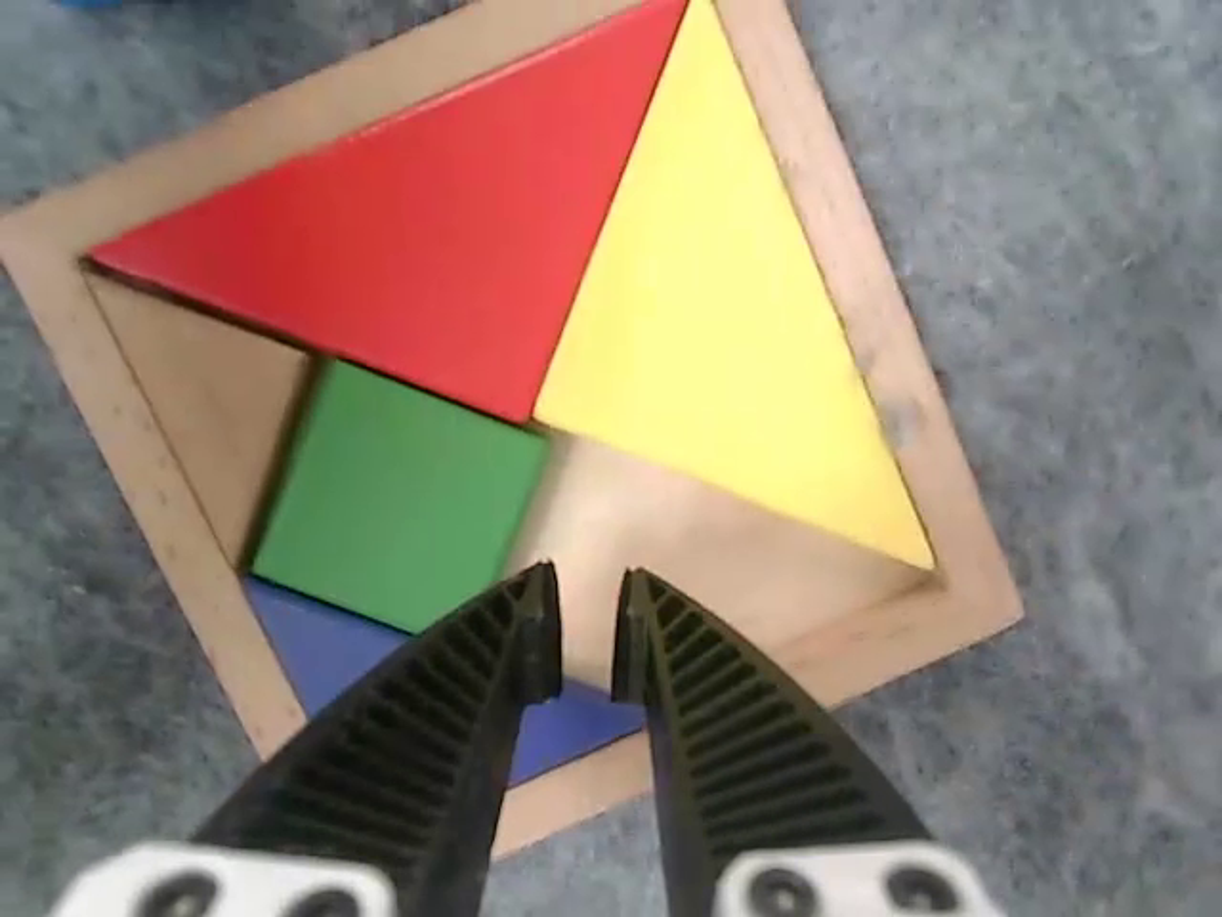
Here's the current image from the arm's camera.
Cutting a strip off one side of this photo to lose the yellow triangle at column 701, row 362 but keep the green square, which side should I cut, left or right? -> Right.
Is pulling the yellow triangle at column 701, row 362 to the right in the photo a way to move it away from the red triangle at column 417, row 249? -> Yes.
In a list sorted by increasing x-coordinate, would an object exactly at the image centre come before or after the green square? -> After.
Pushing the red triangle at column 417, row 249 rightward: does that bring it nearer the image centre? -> Yes.
